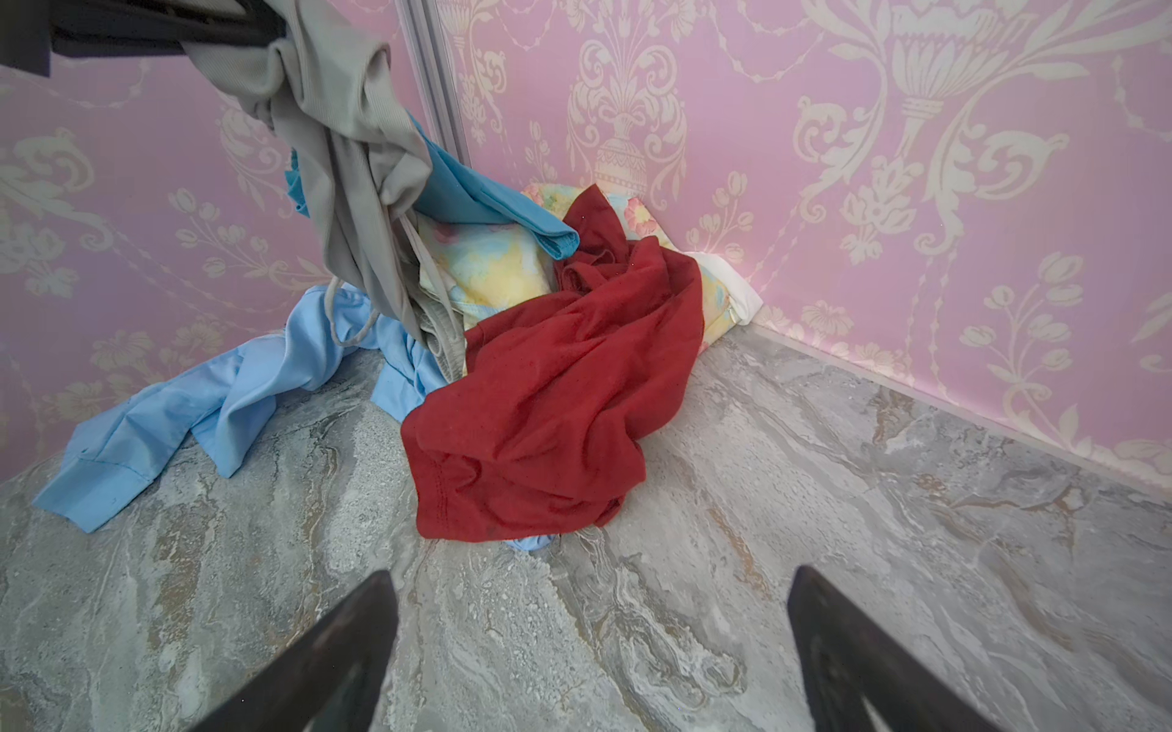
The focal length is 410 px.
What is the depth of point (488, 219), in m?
0.363
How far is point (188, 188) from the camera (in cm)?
45.9
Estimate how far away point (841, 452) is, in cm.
37.1
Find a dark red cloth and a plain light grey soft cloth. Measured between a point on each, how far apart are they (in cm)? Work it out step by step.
Dark red cloth: at (522, 448), depth: about 28.4 cm
Plain light grey soft cloth: at (311, 85), depth: about 20.7 cm
Offset across the image: about 21.0 cm
Depth offset = 28.4 - 20.7 = 7.7 cm
Total distance = sqrt(offset across the image^2 + depth offset^2) = sqrt(21.0^2 + 7.7^2) = 22.4 cm
